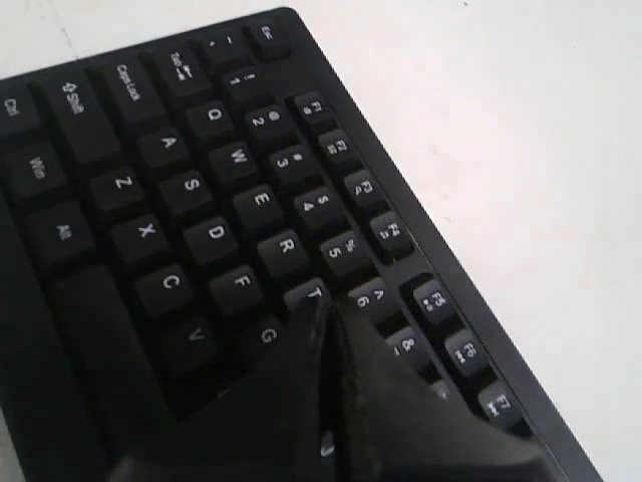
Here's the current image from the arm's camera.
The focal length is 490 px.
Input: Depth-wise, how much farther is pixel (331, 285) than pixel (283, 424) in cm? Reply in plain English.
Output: Around 9.9 centimetres deeper.
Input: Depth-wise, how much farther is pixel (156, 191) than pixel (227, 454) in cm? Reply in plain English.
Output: Around 10.7 centimetres deeper.
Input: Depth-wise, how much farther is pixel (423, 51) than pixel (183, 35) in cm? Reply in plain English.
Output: Around 5.4 centimetres deeper.
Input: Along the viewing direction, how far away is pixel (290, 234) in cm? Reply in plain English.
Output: Depth: 16.4 centimetres.
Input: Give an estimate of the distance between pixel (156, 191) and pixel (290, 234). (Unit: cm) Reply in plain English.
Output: About 4.6 centimetres, straight-line.
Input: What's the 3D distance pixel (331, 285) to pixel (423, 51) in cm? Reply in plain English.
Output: 14.2 centimetres or so.
